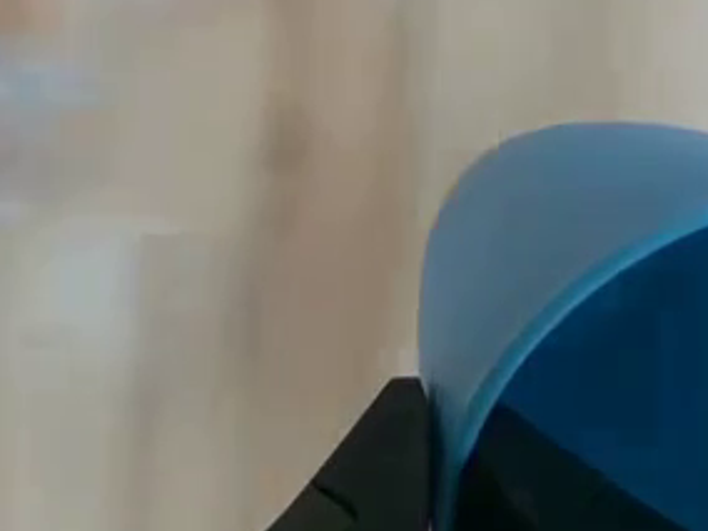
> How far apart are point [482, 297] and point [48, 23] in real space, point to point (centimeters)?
30.4 centimeters.
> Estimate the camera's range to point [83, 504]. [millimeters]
350 millimeters.
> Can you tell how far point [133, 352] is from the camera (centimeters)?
35.3 centimeters.
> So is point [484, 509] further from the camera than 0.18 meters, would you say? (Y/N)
N.
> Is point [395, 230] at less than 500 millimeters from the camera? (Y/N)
Y.
